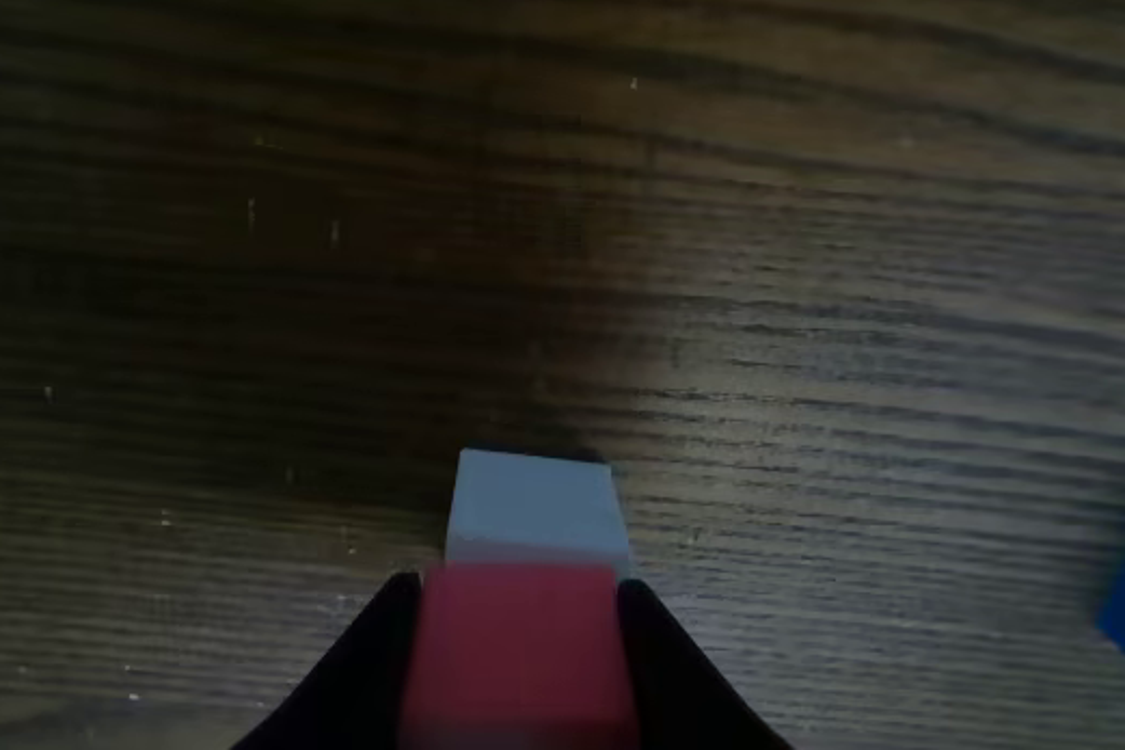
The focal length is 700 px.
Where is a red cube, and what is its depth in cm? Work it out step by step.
Pixel: (517, 684)
Endpoints: (413, 657), (622, 657)
Size in pixels = 622 - 413 = 209 px
Physical size ≈ 2.3 cm
Distance from the camera = focal length · physical size / size in pixels = 700 · 2.3 / 209 = 7.7 cm
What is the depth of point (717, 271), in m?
0.110
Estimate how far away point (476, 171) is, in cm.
10.5
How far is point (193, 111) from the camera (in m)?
0.103
